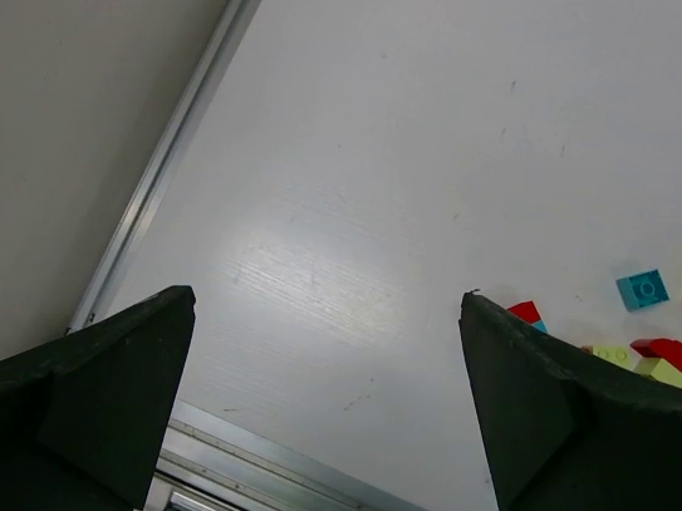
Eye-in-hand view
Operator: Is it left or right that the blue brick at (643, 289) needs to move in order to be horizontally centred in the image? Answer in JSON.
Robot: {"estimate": "left"}
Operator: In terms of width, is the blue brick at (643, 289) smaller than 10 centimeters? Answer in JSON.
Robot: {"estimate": true}
